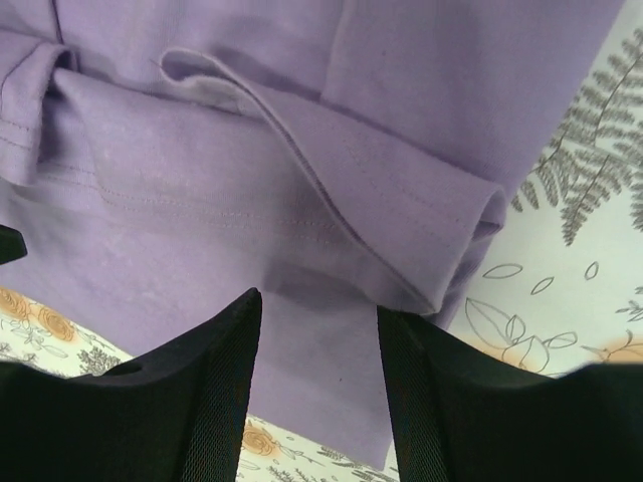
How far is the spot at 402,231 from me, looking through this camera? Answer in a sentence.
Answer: The picture puts the spot at 402,231 at a depth of 10.7 cm.
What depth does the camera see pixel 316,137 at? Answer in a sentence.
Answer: Relative to the camera, pixel 316,137 sits at a depth of 11.0 cm.
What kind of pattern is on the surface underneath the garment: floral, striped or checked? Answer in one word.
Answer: Floral
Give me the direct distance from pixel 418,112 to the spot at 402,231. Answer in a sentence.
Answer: The spot at 402,231 lies at a distance from pixel 418,112 of about 3.4 cm.
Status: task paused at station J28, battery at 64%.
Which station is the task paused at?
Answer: Station J28
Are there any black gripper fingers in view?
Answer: Yes, at the bottom
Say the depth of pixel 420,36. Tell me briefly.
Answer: The camera sees pixel 420,36 at a depth of 10.3 cm.
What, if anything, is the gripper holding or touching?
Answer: Nothing clearly; its jaws are open over the fabric
